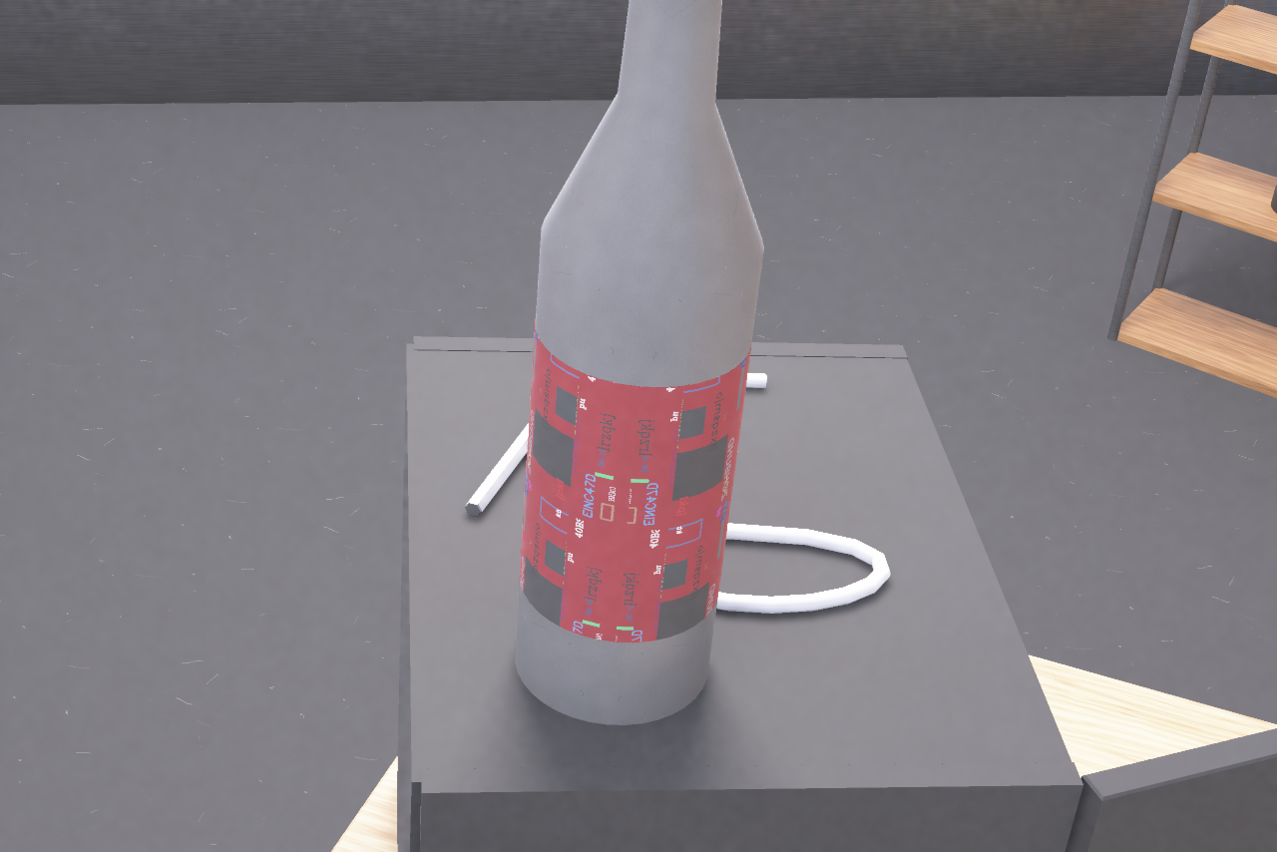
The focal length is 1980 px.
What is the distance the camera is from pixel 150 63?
3.217 meters

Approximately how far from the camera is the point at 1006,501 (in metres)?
2.492

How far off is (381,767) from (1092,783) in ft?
4.431

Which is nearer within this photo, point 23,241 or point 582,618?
point 582,618

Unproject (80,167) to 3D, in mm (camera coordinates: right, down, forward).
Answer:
(-857, -397, 3046)

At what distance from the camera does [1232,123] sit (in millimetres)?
3557

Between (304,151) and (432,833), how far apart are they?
2549 millimetres

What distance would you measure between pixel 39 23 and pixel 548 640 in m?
2.676

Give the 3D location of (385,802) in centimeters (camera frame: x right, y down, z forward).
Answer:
(-14.0, 20.9, 110.2)

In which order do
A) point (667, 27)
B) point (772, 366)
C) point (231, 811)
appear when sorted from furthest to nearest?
point (231, 811), point (772, 366), point (667, 27)

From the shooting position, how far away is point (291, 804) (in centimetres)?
194.8

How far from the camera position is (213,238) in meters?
2.891

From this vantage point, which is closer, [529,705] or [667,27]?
[667,27]

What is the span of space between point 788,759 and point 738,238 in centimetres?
20.4

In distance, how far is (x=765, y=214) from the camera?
3101 millimetres

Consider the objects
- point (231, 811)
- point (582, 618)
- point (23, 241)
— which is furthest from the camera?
point (23, 241)

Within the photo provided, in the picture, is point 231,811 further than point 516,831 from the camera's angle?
Yes

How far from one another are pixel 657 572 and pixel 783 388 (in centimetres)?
26.5

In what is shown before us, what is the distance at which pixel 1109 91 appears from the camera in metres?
3.609

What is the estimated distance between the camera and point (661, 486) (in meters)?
0.686

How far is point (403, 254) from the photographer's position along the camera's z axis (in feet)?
9.507

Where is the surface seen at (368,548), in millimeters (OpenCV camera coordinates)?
(-313, 142, 2304)
